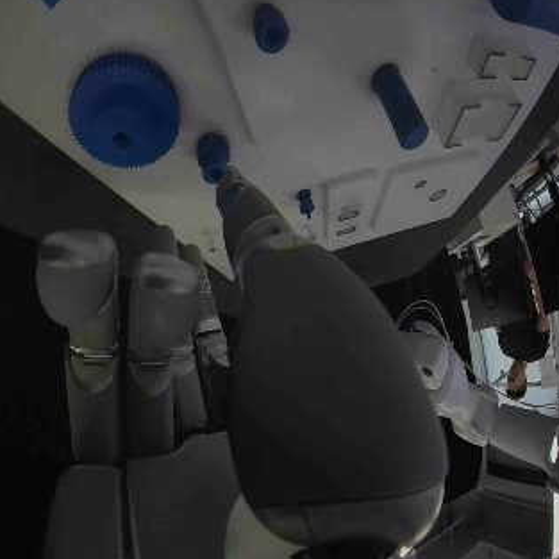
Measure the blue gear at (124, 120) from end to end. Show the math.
Real size ≈ 5.3 cm
Edge pixels: (124, 50), (124, 168)
Apparent size = 168 - 50 = 118 px
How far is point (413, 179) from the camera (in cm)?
19.8
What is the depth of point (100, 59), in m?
0.082
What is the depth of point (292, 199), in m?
0.223
